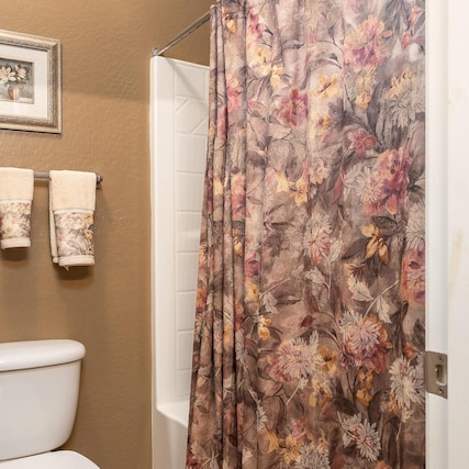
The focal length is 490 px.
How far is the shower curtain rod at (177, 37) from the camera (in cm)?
187.4
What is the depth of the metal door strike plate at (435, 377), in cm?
70.5
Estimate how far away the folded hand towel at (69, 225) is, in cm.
174.0
